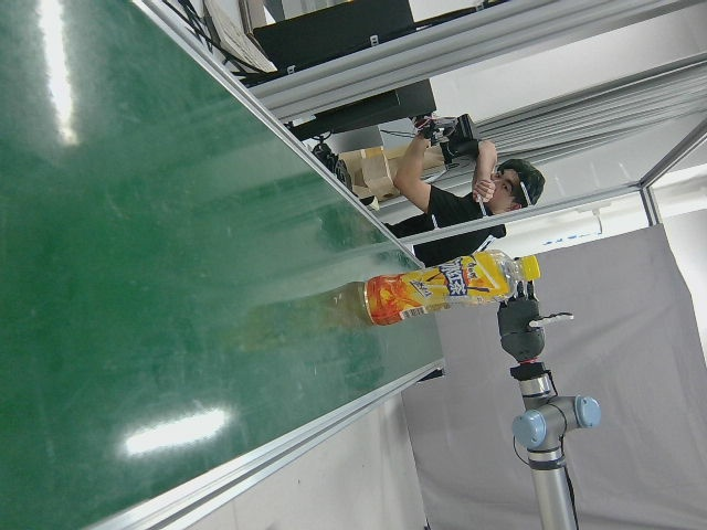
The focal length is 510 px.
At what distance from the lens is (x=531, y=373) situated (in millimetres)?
1286

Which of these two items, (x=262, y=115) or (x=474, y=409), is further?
(x=474, y=409)

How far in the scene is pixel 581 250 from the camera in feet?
5.43

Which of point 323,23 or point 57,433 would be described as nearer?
point 57,433

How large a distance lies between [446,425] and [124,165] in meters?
1.60

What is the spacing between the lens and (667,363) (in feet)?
5.01

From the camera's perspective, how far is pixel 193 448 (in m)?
0.24

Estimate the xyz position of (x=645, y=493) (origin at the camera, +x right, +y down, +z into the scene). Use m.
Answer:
(0.849, 0.667, 1.482)

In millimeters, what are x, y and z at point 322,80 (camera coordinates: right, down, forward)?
(-44, -246, 678)

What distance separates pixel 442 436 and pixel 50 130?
164.9cm

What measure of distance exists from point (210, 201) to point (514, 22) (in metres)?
0.48

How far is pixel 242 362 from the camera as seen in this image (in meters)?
0.30

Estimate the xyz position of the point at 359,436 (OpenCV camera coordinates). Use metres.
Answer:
(0.010, 0.398, 1.181)

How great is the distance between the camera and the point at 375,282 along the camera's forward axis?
0.69 metres

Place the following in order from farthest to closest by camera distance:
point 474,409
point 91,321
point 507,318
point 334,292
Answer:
point 474,409 > point 507,318 > point 334,292 > point 91,321

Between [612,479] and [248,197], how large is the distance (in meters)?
1.58

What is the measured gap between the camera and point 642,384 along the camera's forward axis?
1537mm

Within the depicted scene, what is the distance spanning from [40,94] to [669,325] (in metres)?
1.74

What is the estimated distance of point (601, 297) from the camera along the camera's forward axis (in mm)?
1614

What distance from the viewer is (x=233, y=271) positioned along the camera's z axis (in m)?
0.32

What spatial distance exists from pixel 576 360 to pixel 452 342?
0.39m

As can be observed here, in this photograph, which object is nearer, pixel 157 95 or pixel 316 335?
pixel 157 95

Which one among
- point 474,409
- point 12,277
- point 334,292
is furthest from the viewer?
point 474,409
